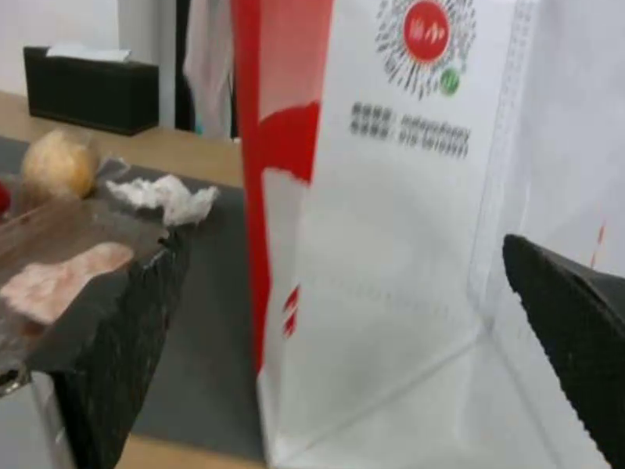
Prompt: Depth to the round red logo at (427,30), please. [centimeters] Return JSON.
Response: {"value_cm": 17.2}

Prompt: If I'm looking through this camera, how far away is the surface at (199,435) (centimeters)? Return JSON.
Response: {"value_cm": 24.2}

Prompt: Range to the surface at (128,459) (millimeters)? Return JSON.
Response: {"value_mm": 222}

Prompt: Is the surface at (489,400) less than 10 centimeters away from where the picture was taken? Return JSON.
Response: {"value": false}

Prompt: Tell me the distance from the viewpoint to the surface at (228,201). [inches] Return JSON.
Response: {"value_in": 22.1}

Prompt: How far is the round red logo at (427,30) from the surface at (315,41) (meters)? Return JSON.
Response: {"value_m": 0.051}

